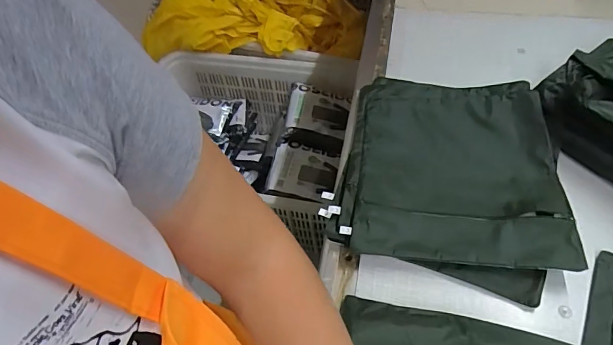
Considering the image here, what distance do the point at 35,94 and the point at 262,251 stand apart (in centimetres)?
19.3

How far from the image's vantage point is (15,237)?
15.4 centimetres

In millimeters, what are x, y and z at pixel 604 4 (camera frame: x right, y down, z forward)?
(694, -392, 974)

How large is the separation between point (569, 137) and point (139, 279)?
63.8cm

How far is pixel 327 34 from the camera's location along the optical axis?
179.3cm

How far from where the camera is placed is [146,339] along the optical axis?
20.0 cm

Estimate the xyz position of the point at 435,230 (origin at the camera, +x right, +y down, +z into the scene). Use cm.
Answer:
(16.2, 7.3, 52.6)

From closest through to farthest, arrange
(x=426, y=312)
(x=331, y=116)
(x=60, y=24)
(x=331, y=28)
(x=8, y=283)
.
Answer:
(x=8, y=283), (x=60, y=24), (x=426, y=312), (x=331, y=116), (x=331, y=28)

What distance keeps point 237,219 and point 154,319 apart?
106mm

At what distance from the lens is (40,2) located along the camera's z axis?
174 mm

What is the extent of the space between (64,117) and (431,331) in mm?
407

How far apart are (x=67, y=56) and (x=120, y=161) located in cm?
5.8

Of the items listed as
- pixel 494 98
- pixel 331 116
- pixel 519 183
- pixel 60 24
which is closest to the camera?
pixel 60 24

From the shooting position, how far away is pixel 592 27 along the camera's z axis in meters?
0.778

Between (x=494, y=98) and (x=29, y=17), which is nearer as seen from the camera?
(x=29, y=17)

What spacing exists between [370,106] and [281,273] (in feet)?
1.357

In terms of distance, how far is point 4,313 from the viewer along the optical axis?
153 millimetres

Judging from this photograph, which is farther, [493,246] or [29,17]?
[493,246]

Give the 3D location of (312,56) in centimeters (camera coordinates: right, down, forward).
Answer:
(2.0, -39.5, 142.1)

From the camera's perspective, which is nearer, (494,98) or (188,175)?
(188,175)

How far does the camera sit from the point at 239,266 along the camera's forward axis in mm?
327

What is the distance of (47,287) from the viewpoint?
16.4 centimetres

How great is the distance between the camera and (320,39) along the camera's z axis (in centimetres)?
182.4
